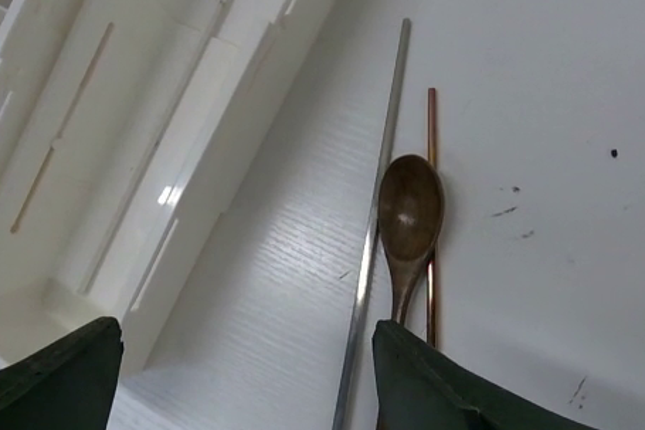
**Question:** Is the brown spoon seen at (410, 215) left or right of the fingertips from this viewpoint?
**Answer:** Right.

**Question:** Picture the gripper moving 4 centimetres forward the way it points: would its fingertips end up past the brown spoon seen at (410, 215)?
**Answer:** No.

